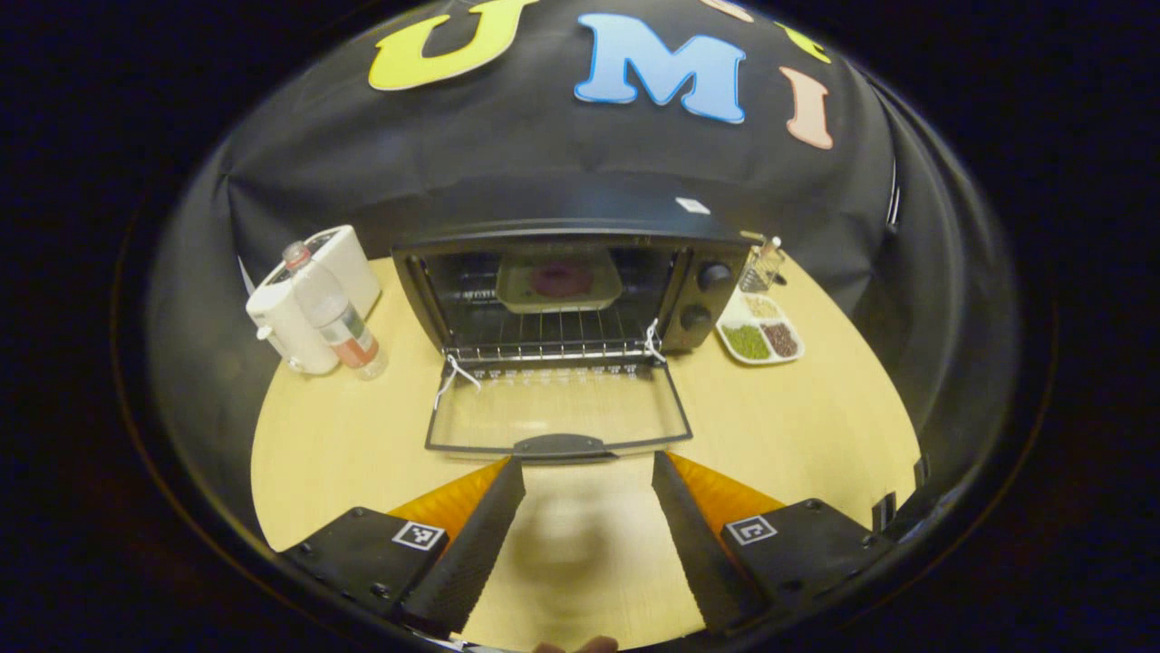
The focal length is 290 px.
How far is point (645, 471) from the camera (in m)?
0.27
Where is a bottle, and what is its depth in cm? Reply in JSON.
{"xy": [352, 352], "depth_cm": 29.3}
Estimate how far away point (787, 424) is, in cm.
29.5
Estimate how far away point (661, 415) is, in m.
0.31
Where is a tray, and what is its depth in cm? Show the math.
Position in the image: (517, 296)
Endpoints: (497, 285), (619, 278)
Span in the image = √((619 - 497)² + (285 - 278)²) = 122 px
Real span ≈ 17.0 cm
Depth = focal length × real span / span in the image = 290 × 17.0 / 122 = 40.4 cm
